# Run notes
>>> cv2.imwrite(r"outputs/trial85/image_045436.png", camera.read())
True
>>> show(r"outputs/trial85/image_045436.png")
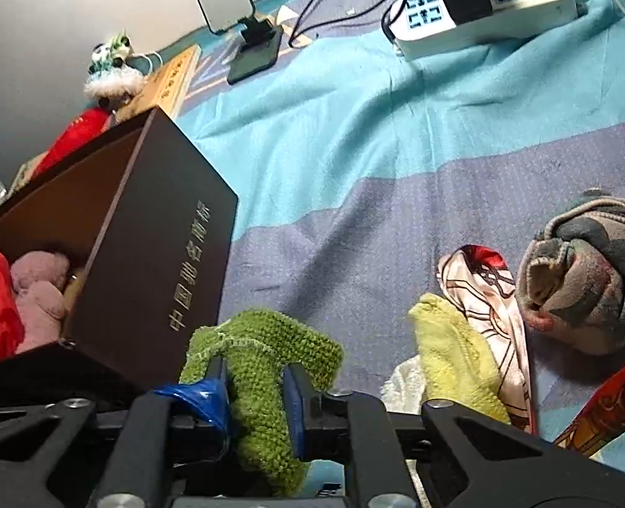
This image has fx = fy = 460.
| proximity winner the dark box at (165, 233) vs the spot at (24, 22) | The dark box at (165, 233) |
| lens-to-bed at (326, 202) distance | 33.4 centimetres |
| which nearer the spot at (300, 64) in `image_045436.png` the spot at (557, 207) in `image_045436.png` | The spot at (557, 207) in `image_045436.png` |
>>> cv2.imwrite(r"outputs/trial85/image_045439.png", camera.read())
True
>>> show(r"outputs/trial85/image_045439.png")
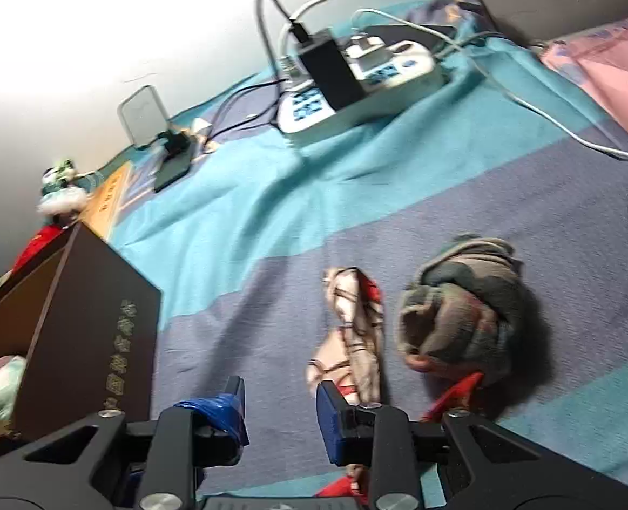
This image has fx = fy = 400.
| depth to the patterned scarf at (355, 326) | 22.0 centimetres |
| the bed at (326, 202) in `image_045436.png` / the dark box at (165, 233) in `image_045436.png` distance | 11.6 centimetres |
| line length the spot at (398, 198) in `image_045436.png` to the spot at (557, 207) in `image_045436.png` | 10.6 centimetres |
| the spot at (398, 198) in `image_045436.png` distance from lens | 30.2 centimetres |
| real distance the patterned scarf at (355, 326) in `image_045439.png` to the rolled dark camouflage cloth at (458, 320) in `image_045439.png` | 6.6 centimetres |
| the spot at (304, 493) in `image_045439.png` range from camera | 18.7 centimetres |
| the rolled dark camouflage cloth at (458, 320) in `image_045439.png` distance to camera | 16.9 centimetres |
